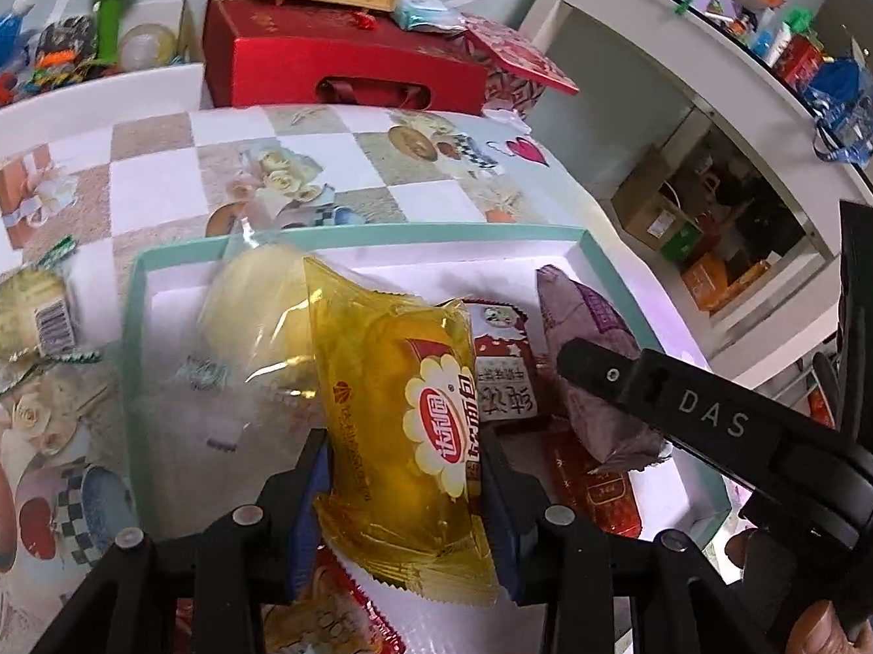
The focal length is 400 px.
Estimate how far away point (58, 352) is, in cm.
12.8
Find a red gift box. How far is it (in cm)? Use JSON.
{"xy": [335, 62], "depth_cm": 34.1}
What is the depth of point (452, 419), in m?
0.101
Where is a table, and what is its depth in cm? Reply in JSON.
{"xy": [152, 176], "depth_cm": 20.5}
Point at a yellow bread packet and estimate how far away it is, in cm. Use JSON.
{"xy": [400, 443], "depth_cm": 9.6}
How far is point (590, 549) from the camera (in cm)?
6.2
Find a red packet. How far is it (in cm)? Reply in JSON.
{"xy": [327, 633], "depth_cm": 8.7}
